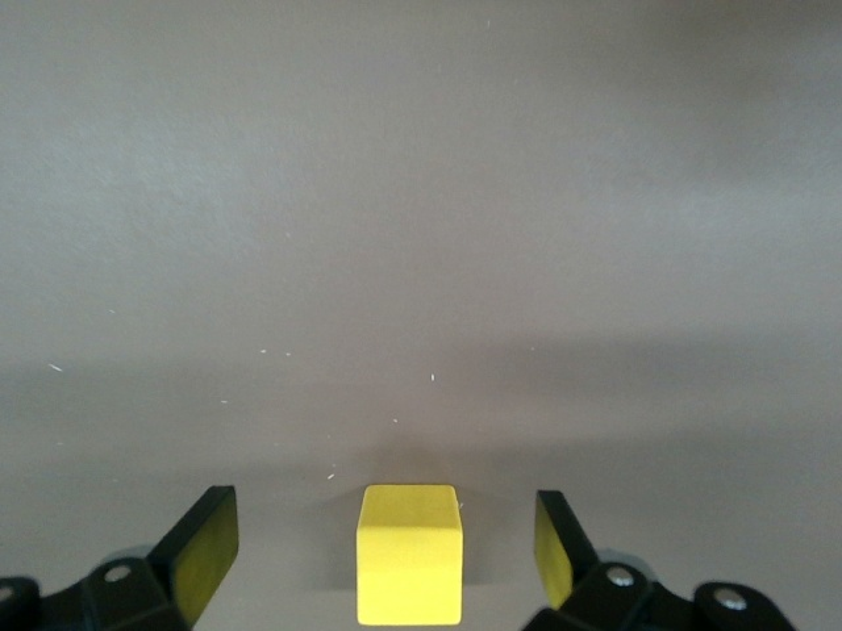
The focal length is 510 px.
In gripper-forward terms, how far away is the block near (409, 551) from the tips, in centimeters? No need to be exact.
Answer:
6
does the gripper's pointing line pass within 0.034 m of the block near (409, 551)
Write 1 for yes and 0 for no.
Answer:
0
